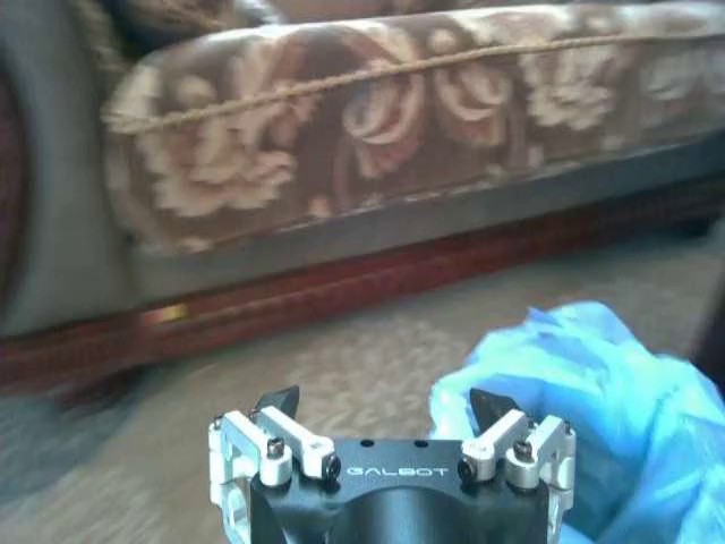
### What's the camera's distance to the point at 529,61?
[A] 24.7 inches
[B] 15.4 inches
[A] 24.7 inches

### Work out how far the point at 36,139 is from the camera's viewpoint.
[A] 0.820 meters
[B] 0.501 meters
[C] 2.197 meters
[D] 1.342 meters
[B] 0.501 meters

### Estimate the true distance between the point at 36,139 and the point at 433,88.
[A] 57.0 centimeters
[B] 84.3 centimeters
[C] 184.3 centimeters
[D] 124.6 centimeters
[A] 57.0 centimeters

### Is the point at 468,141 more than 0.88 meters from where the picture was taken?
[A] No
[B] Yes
[A] No

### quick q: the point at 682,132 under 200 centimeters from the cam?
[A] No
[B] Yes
[B] Yes

